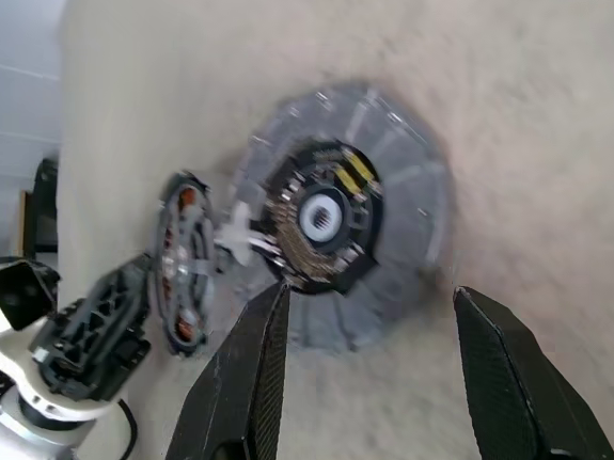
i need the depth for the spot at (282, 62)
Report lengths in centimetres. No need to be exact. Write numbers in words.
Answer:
Eighteen centimetres
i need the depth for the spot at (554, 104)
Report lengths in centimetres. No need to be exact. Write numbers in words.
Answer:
Nine centimetres
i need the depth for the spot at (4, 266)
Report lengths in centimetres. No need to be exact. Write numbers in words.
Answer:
Twenty-five centimetres
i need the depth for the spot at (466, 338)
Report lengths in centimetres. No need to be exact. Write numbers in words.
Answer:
Nine centimetres
